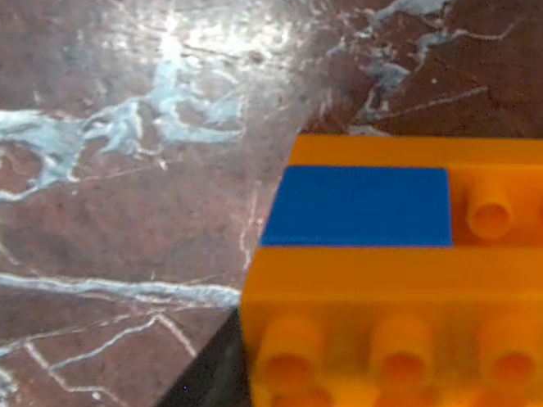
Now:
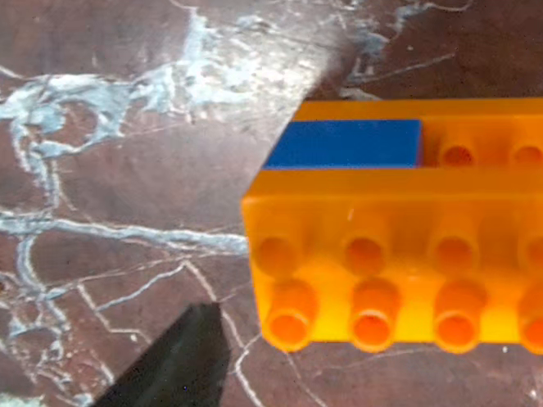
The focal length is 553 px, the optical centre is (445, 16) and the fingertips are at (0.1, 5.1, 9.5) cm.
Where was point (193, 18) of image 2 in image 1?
[165, 45]
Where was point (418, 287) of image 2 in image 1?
[456, 389]
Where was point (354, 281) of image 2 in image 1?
[380, 389]
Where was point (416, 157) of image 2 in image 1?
[449, 228]
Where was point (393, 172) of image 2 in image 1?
[426, 252]
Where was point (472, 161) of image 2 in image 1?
[508, 223]
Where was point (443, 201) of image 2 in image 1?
[494, 302]
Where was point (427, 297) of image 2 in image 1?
[465, 398]
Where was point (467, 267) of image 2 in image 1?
[526, 382]
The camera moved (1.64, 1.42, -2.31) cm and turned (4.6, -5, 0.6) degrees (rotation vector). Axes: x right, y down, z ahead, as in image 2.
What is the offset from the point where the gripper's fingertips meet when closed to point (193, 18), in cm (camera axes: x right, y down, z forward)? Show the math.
Match in image 1: (165, 45)
Lens distortion: small
With the camera's turn undone = (165, 45) rotated by (-4.6, 5, -0.6) degrees = (222, 90)
Parallax in y = 90 - 18 = 72 px
Pixels from centre = 90 - 16 = 74 px
Depth = (focal length × move down - pixels from centre × move ahead) / parallax = (553 × 1.42 - 74 × (-2.31)) / 72 = (785.26 - (-170.94)) / 72 = 956.2 / 72 = 13.3 cm
Right of the camera = (x - centre x) × depth / focal length = (193 - 445) × 13.3 / 553 = -6.1 cm
Down from the camera = (y - centre y) × depth / focal length = (18 - 16) × 13.3 / 553 = 0.0 cm
From the fingertips = (right, down, depth) - fingertips = (-6.1, 0.0, 13.3) - (0.1, 5.1, 9.5) = (-6.2, -5.1, 3.8) cm
Between the fingers? no
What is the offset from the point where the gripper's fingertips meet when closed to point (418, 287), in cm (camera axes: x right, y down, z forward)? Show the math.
Match in image 1: (456, 389)
Lens distortion: small
With the camera's turn undone = (456, 389) rotated by (-4.6, 5, -0.6) degrees = (511, 460)
Parallax in y = 460 - 287 = 173 px
Pixels from centre = 460 - 16 = 444 px
Depth = (focal length × move down - pixels from centre × move ahead) / parallax = (553 × 1.42 - 444 × (-2.31)) / 173 = (785.26 - (-1025.64)) / 173 = 1810.9 / 173 = 10.5 cm
Right of the camera ≈ -0.5 cm
Down from the camera ≈ 4.8 cm
From the fingertips = (right, down, depth) - fingertips = (-0.5, 4.8, 10.5) - (0.1, 5.1, 9.5) = (-0.6, -0.3, 1.0) cm
Between the fingers? maybe
